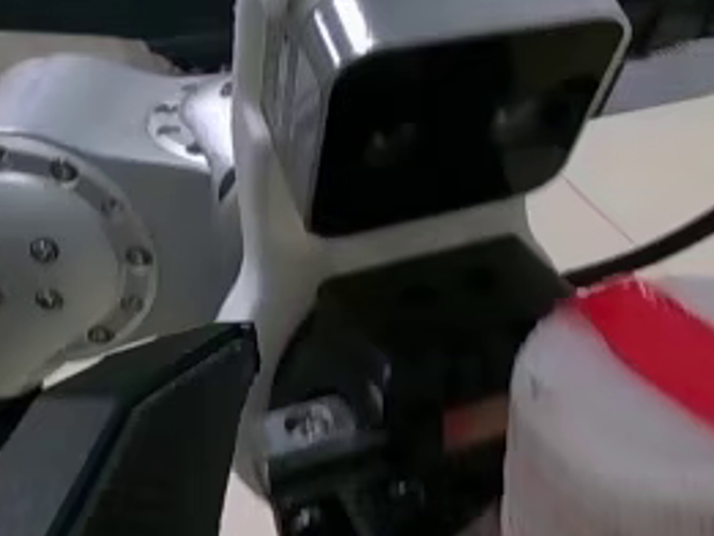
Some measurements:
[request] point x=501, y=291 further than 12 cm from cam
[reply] Yes
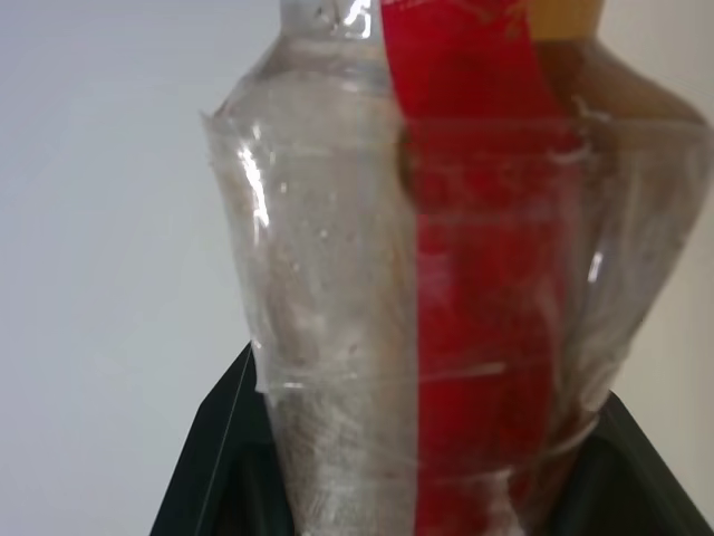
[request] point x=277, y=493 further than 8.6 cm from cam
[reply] No
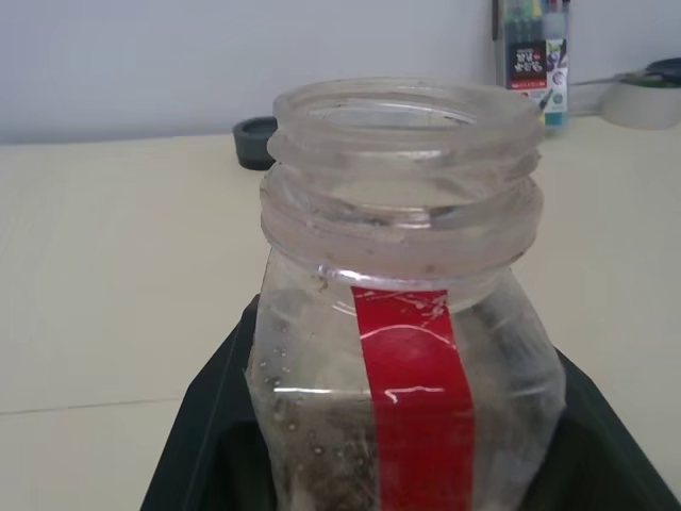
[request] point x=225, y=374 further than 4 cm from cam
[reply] Yes
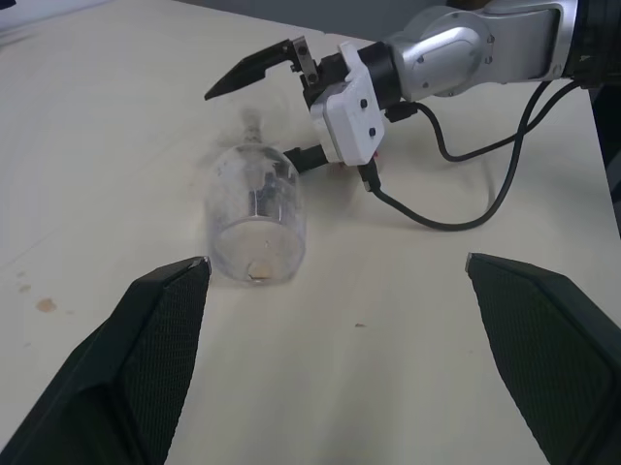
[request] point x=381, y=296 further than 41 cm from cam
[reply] No
